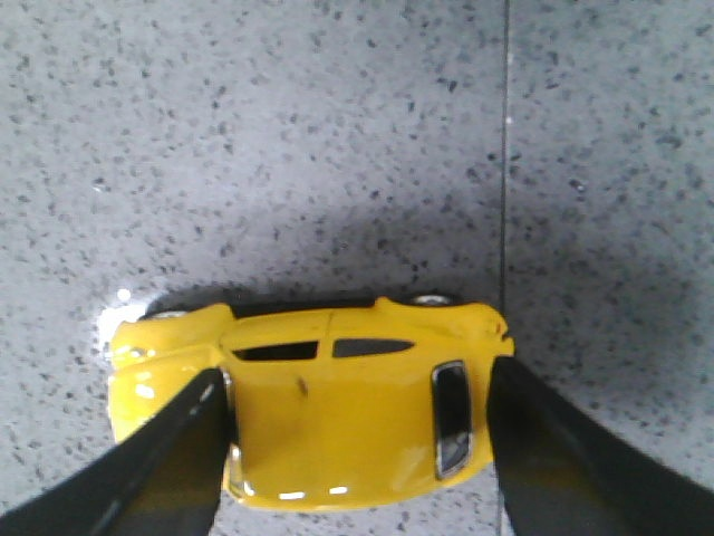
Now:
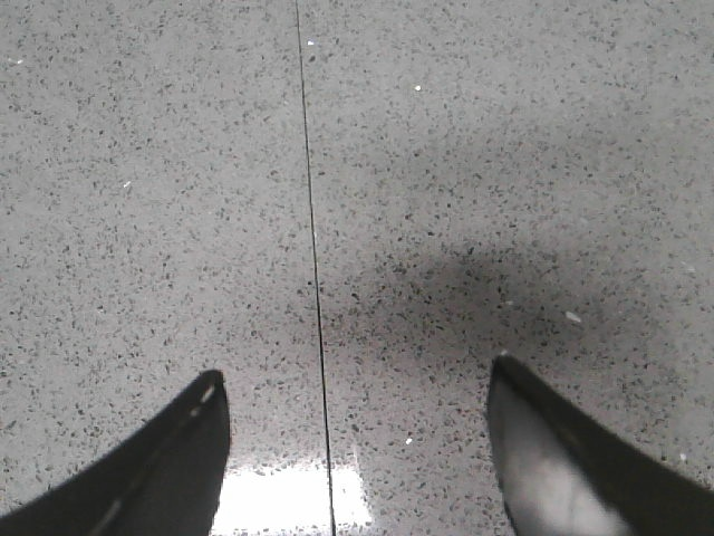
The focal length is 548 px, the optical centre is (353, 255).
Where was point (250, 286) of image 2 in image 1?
[378, 156]
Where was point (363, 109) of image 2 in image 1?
out of view
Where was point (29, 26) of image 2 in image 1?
out of view
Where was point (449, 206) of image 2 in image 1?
out of view
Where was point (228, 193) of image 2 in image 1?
out of view
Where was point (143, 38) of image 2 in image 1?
out of view
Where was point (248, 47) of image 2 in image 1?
out of view
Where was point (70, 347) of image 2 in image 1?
[51, 250]
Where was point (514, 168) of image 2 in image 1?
out of view
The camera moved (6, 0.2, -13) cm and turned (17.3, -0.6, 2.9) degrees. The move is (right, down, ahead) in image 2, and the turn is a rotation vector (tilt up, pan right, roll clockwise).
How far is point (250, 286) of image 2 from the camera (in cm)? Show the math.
Same point in image 1: (378, 156)
Lens distortion: small
With the camera's turn undone = (378, 156) rotated by (-17.3, 0.6, -2.9) degrees = (383, 322)
Disparity in x = 383 − 250 = 133 px
Pixels from centre = 383 − 353 = 30 px
Depth = (focal length × move right − pixels from centre × move ahead) / disparity = (548 × 6 − 30 × (-13)) / 133 = (3288 − (-390)) / 133 = 3678 / 133 = 27.7 cm
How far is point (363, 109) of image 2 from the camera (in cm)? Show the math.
Same point in image 1: out of view, so can't triangulate
Estimated depth ≈ 29.3 cm
